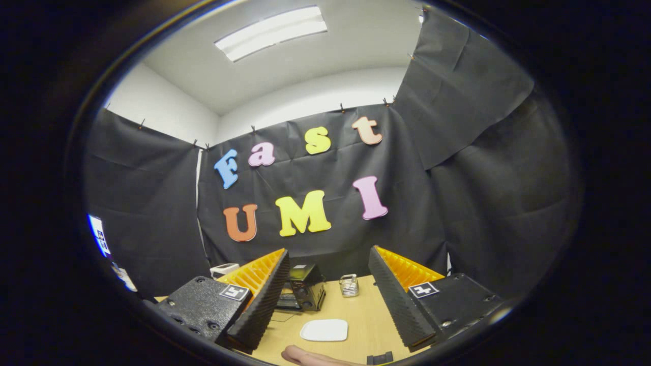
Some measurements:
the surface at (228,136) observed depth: 213.8 cm
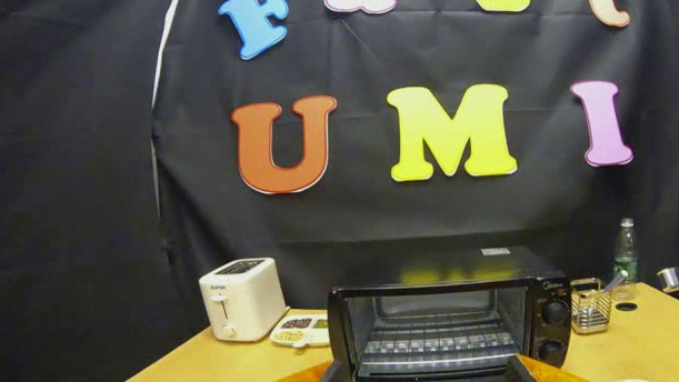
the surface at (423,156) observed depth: 88.2 cm
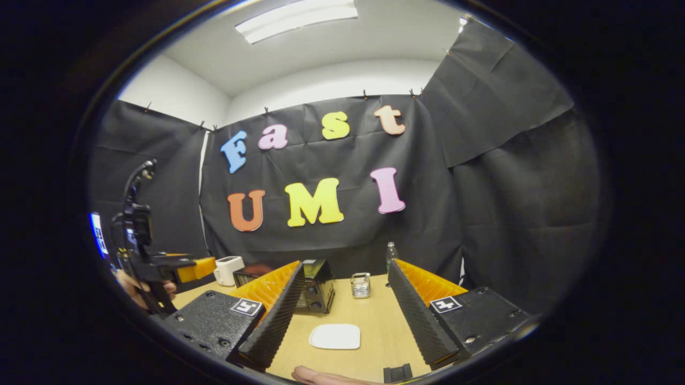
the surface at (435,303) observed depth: 6.9 cm
